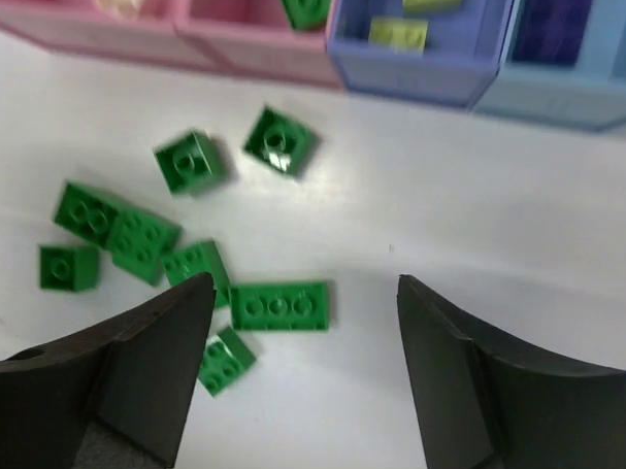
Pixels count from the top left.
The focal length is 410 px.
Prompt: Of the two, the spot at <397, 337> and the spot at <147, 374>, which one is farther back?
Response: The spot at <397, 337>

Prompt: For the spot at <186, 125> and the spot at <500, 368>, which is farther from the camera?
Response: The spot at <186, 125>

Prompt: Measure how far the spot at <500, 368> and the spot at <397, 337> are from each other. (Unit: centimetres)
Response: 19.4 cm

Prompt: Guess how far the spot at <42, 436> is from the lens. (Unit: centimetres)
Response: 6.2 cm

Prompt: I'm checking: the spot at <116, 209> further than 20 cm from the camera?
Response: Yes

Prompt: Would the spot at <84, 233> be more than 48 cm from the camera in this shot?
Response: No

